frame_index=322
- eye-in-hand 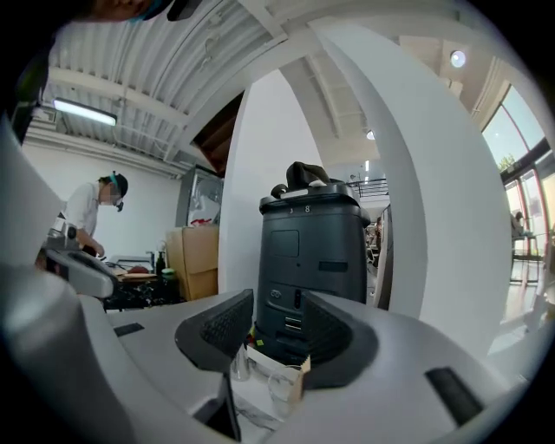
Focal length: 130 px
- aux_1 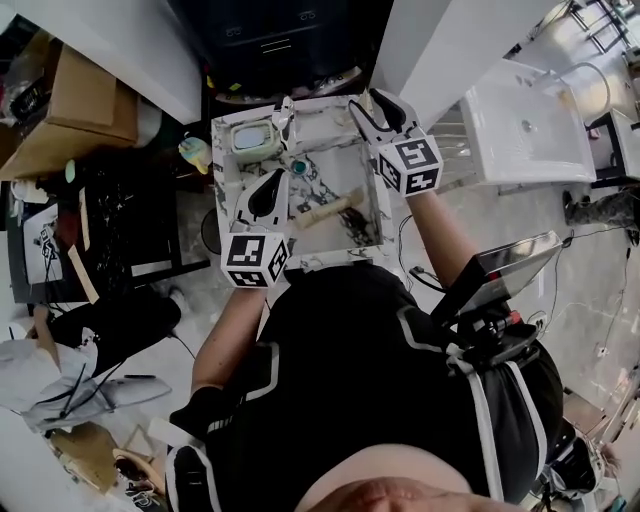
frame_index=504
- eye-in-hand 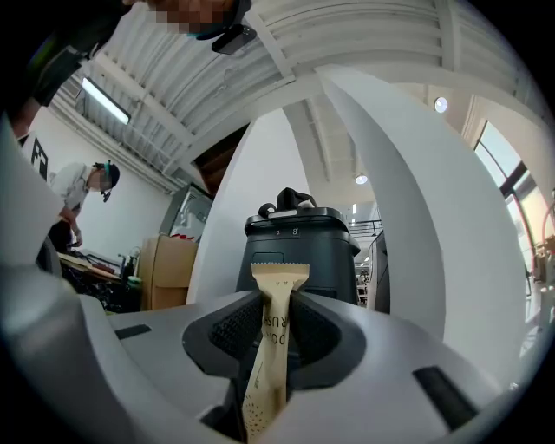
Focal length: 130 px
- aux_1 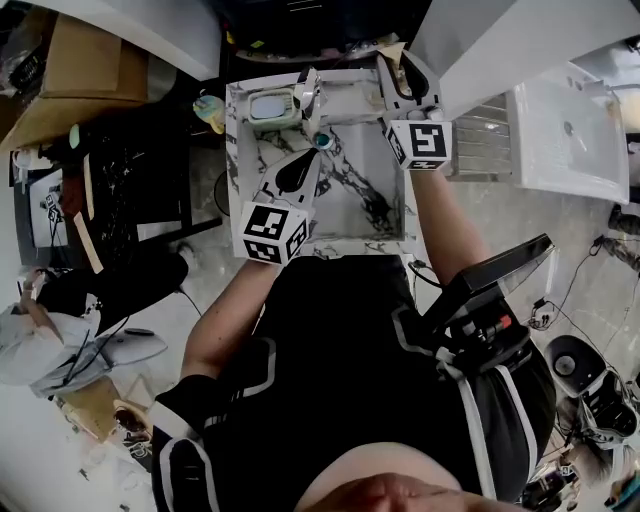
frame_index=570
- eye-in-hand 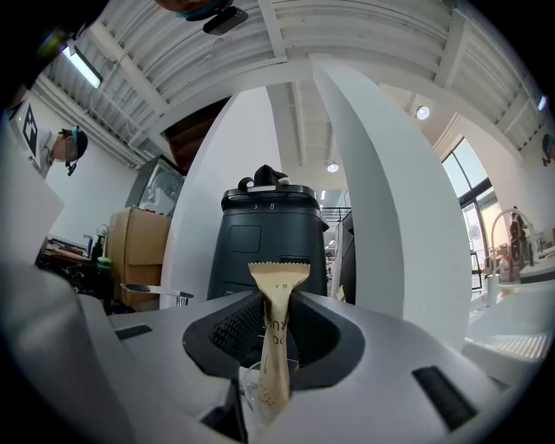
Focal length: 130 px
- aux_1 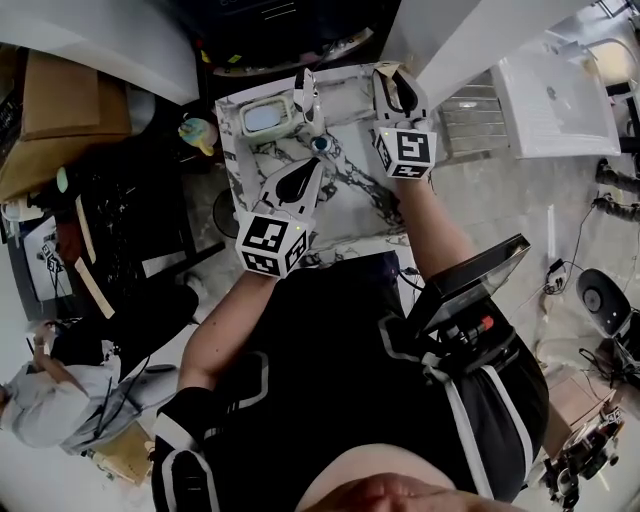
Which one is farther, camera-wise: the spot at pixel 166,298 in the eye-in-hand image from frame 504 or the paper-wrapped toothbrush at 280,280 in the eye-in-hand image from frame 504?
Probably the spot at pixel 166,298 in the eye-in-hand image from frame 504.

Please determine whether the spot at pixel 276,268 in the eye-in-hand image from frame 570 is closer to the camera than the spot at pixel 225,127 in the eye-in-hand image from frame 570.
Yes

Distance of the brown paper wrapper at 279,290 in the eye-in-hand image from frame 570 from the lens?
0.10 metres from the camera.

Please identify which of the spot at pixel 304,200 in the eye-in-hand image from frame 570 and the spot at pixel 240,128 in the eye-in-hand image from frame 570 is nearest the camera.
The spot at pixel 304,200 in the eye-in-hand image from frame 570 is nearer the lens.

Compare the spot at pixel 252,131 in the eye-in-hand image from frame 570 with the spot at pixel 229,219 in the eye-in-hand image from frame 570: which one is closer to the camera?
The spot at pixel 229,219 in the eye-in-hand image from frame 570 is closest.

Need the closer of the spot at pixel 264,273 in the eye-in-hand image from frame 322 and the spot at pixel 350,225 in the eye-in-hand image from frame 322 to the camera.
It's the spot at pixel 350,225 in the eye-in-hand image from frame 322.

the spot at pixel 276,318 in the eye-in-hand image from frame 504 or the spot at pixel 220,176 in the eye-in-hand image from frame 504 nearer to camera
The spot at pixel 276,318 in the eye-in-hand image from frame 504 is closest.

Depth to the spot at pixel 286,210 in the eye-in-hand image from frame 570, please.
I'd say 0.57 metres.

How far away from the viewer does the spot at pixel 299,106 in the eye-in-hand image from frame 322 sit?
The spot at pixel 299,106 in the eye-in-hand image from frame 322 sits about 2.01 metres away.

